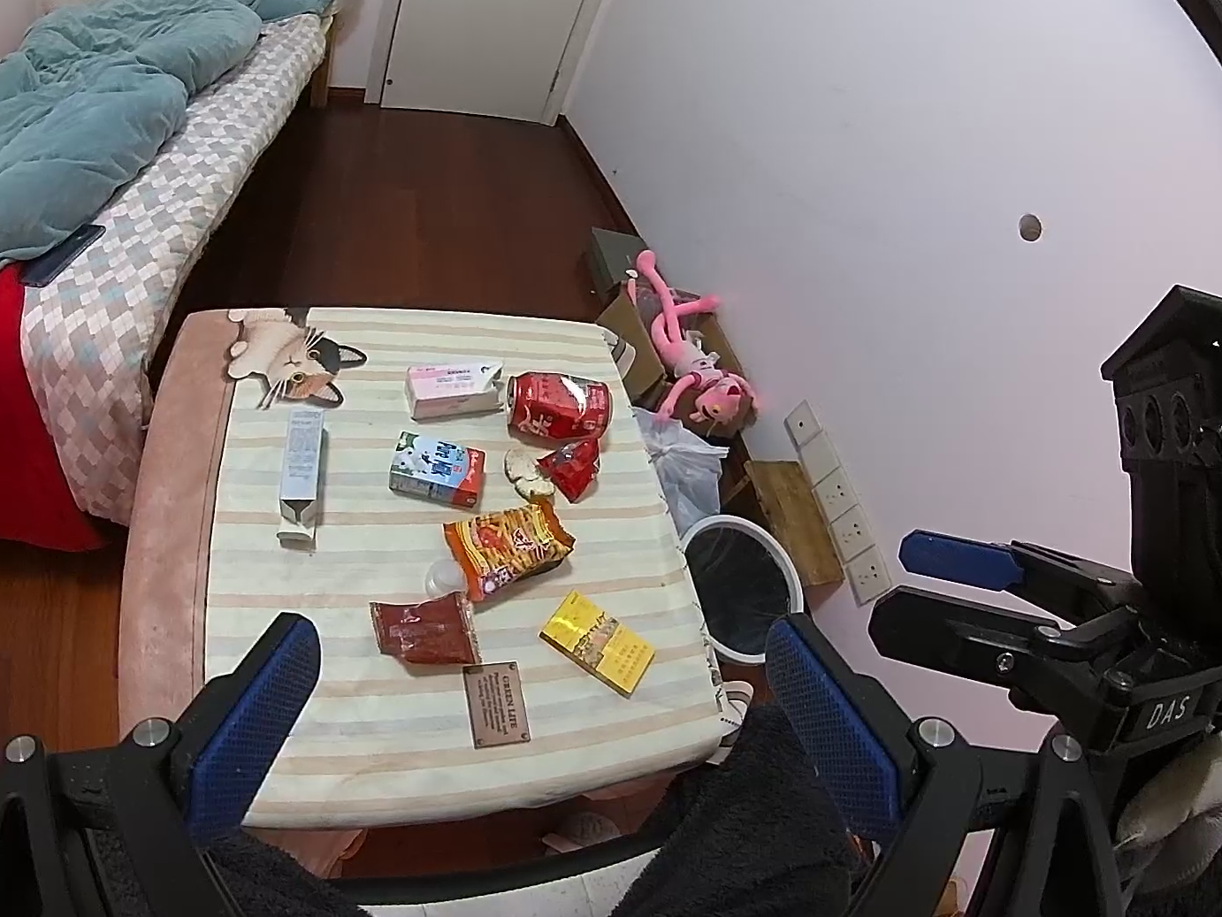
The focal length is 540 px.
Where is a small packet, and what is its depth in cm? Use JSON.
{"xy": [503, 546], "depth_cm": 50.1}
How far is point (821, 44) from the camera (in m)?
0.84
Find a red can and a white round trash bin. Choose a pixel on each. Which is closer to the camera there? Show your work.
Red can: pixel (558, 407), depth ≈ 57.2 cm
White round trash bin: pixel (744, 575), depth ≈ 90.0 cm
Compare the depths: 57.2 < 90.0
Answer: red can
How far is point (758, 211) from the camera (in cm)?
115.4
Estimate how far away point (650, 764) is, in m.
0.44
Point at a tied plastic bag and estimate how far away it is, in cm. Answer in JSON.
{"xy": [685, 462], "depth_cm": 107.3}
